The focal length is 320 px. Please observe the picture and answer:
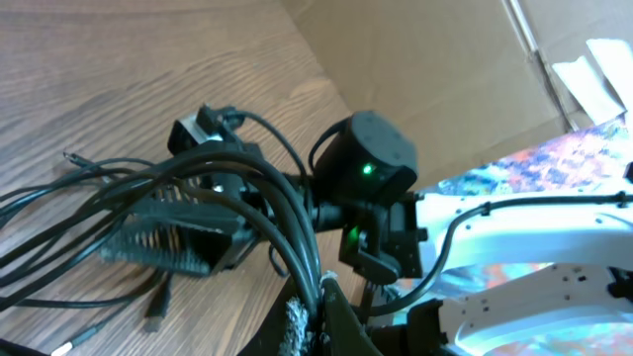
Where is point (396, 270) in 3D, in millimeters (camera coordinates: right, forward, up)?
(70, 288, -82)

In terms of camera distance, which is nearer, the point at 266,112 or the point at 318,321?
the point at 318,321

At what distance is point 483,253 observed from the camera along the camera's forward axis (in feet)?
0.947

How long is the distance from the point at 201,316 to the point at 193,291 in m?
0.028

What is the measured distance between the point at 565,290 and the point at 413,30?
0.634m

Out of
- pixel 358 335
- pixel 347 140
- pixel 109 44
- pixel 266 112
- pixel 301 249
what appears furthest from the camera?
pixel 266 112

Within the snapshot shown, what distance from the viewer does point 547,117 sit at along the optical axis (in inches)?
30.17

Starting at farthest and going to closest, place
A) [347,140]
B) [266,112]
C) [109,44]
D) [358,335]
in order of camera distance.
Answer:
[266,112] → [109,44] → [347,140] → [358,335]

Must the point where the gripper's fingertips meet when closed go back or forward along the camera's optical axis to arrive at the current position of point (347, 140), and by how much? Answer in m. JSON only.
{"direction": "forward", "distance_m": 0.148}

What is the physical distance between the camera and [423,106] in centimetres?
83.4

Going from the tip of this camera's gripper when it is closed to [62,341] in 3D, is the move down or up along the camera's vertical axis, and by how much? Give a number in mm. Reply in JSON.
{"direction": "down", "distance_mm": 92}

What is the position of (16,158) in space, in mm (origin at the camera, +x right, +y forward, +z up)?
(-253, 267, 17)

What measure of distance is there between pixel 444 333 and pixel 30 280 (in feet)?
1.416

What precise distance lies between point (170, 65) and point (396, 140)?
1.141 ft

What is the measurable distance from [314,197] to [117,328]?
0.206 m

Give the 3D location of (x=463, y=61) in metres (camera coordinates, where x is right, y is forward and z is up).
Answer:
(0.346, 0.759, 0.278)

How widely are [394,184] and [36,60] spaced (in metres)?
0.359

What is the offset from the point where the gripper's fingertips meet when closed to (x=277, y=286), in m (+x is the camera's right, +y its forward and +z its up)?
(-0.054, 0.345, -0.114)

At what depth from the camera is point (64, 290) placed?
259mm

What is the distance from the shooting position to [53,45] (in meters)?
0.328

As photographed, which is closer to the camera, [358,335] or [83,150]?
[358,335]

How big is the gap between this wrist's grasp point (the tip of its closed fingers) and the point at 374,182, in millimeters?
169

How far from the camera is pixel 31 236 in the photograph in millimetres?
255

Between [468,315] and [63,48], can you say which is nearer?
[63,48]

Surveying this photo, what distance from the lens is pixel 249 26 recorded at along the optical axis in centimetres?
65.2

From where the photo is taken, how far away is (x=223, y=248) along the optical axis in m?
0.224

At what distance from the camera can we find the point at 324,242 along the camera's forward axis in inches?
22.28
